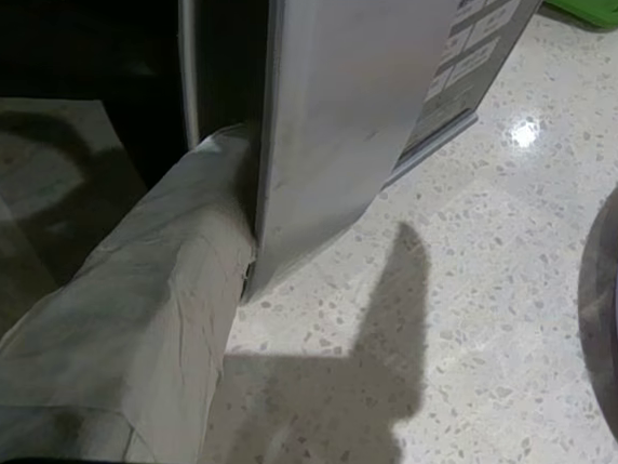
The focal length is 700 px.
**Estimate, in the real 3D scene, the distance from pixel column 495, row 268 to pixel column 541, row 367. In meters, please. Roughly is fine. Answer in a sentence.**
It's about 0.04 m.

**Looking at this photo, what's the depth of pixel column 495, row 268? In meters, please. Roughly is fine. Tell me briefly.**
Estimated at 0.27 m.

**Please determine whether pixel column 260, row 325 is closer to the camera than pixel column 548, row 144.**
yes

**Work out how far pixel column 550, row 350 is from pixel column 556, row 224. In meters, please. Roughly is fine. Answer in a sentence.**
It's about 0.06 m.

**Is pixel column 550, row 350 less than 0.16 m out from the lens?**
no

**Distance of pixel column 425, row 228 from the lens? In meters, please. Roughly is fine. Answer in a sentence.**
The depth is 0.28 m.

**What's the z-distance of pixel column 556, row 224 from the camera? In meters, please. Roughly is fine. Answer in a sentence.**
I'd say 0.28 m.

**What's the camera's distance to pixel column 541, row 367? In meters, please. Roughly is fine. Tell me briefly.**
Estimated at 0.26 m.

